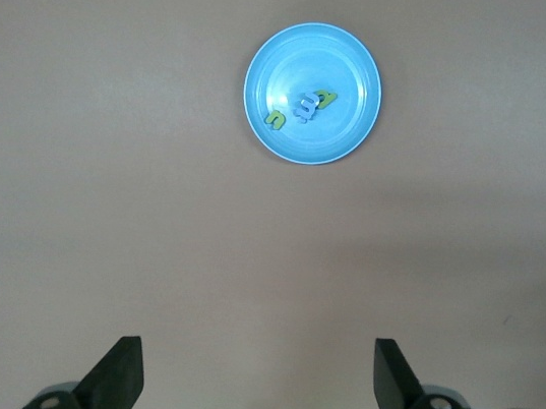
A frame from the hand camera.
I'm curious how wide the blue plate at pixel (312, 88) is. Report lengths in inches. 7.9 inches
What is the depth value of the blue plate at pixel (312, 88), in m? 0.590 metres
